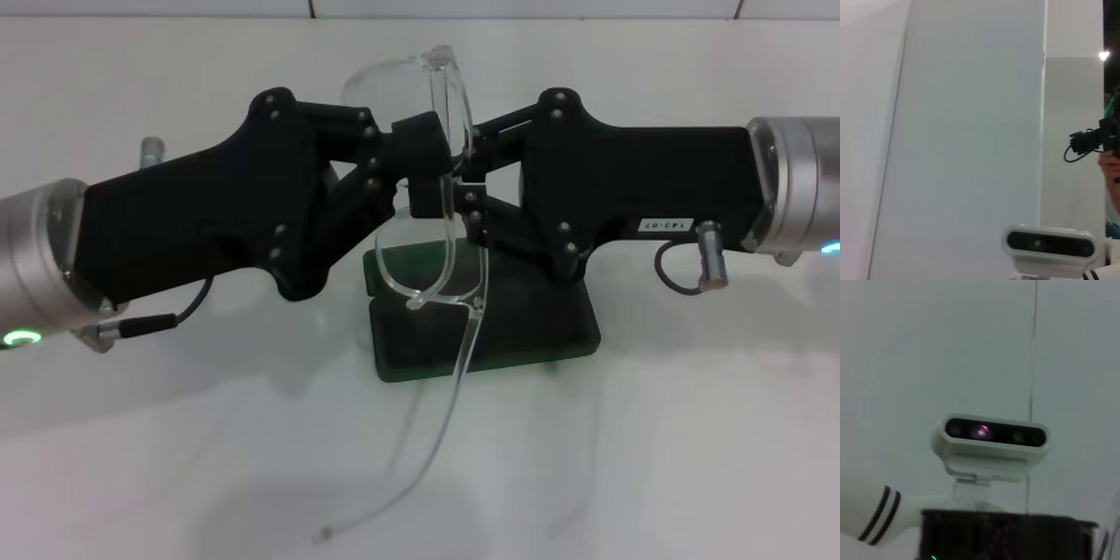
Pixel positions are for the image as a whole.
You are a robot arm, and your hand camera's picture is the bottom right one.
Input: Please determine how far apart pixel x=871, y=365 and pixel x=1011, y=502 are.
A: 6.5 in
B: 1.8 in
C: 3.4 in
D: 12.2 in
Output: D
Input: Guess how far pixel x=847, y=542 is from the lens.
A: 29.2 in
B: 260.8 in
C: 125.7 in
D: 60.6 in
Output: A
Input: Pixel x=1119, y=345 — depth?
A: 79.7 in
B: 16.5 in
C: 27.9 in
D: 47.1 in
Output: C
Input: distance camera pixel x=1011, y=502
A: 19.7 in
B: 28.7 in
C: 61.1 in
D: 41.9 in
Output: B
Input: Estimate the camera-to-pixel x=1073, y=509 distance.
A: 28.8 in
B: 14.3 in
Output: A
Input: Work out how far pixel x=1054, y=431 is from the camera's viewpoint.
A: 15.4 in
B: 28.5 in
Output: B
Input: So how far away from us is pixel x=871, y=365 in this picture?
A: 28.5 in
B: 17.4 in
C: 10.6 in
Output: A
